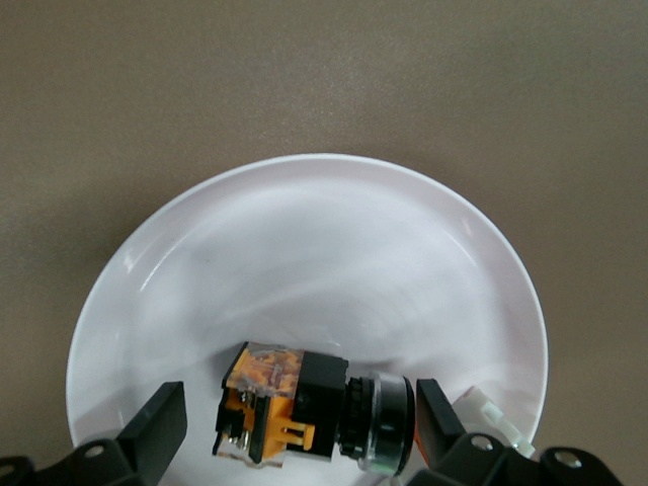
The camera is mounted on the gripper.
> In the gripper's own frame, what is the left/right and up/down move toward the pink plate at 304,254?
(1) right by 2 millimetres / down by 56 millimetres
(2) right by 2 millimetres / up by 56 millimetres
2
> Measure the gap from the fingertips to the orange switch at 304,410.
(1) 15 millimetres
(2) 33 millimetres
2
